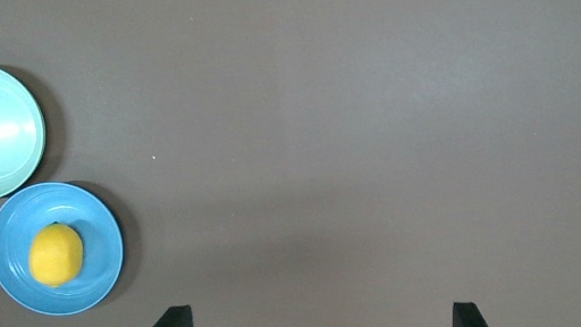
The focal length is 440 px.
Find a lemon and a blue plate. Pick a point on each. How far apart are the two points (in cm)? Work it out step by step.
Lemon: pixel (56, 252), depth ≈ 60.5 cm
Blue plate: pixel (40, 206), depth ≈ 64.7 cm
Gap in the image plane ≈ 7.9 cm
Depth gap = 64.7 - 60.5 = 4.2 cm
Total distance = √(gap in the image plane² + depth gap²) = √(7.9² + 4.2²) = 8.9 cm
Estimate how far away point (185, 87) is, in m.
0.644
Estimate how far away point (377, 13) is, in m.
0.631
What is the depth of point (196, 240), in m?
0.661
